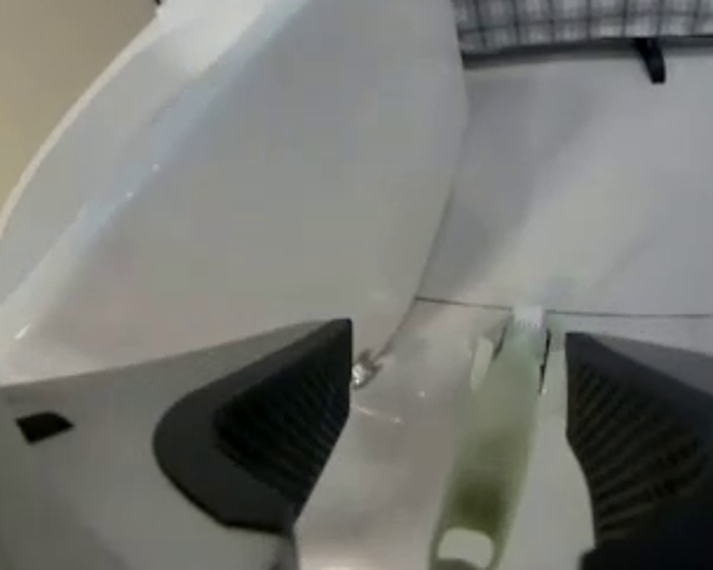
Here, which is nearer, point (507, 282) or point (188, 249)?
point (188, 249)

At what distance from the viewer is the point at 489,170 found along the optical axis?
1.783ft

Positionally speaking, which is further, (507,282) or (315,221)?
(507,282)

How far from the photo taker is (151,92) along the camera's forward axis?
40.2 centimetres

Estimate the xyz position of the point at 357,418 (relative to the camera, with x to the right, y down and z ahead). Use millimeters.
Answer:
(-3, 182, 508)

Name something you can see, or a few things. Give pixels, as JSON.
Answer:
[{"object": "brush", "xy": [489, 456]}]

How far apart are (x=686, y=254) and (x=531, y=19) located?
0.527 metres

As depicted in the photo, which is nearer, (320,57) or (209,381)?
(209,381)

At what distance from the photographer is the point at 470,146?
1.888 feet

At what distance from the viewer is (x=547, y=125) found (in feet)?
1.695

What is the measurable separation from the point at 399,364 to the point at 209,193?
36.7 cm

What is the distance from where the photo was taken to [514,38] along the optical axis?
54.8cm

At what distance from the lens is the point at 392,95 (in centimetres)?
33.0

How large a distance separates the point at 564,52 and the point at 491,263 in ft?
1.690

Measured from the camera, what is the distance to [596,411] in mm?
77

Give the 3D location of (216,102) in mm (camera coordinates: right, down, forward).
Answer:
(-87, -99, 190)

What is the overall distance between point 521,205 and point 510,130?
0.165 metres

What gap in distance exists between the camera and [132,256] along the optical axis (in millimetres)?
188
